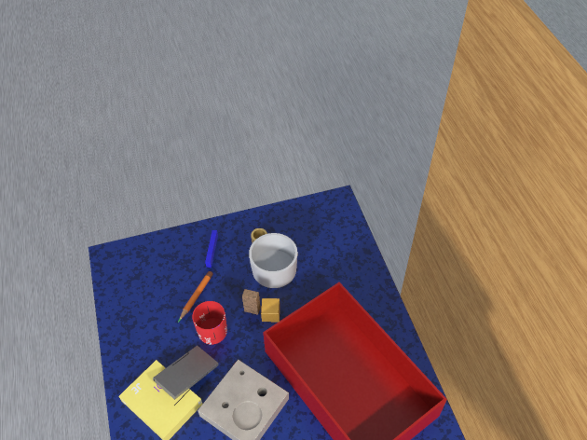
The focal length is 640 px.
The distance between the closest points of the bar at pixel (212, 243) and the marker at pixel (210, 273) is 1.3 cm.
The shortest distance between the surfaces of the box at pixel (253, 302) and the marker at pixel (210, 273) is 8.6 cm.
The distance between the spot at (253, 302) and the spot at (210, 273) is 12.2 cm.
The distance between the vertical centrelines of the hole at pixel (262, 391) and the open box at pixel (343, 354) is 14.6 cm.
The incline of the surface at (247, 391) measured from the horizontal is 0 deg.
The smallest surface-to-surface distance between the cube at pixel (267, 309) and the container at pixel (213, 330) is 6.1 cm.
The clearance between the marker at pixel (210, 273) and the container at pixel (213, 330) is 3.2 cm.
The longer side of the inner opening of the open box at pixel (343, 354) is 25.4 cm.
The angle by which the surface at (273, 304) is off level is 1 deg.
